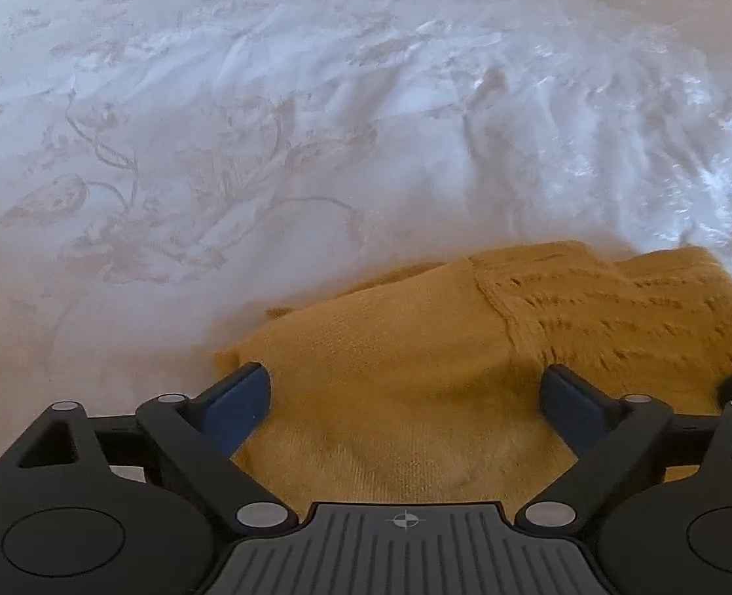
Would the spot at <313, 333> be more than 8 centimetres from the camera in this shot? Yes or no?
yes
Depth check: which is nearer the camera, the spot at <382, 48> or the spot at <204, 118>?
the spot at <204, 118>
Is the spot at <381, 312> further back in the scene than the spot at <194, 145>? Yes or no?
no
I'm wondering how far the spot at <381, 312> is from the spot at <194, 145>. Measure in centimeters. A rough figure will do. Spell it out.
eighteen centimetres
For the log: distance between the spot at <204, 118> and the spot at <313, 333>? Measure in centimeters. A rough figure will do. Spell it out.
twenty-one centimetres
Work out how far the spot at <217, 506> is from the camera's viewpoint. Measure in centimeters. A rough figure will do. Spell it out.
seven centimetres
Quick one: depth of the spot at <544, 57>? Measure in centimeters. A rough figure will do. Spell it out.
thirty-nine centimetres
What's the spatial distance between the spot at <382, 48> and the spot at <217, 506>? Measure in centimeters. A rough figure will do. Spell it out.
forty centimetres
